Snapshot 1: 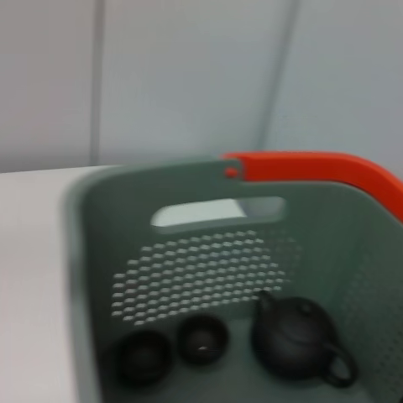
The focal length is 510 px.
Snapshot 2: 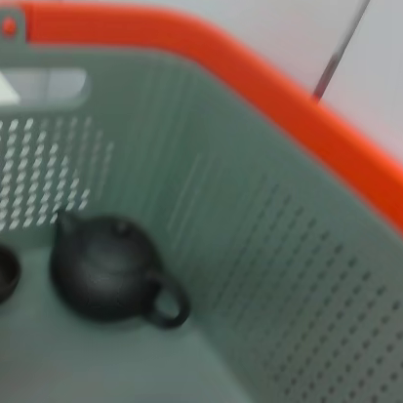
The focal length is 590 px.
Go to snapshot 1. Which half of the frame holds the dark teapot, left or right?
Right
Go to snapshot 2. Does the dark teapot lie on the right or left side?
Left
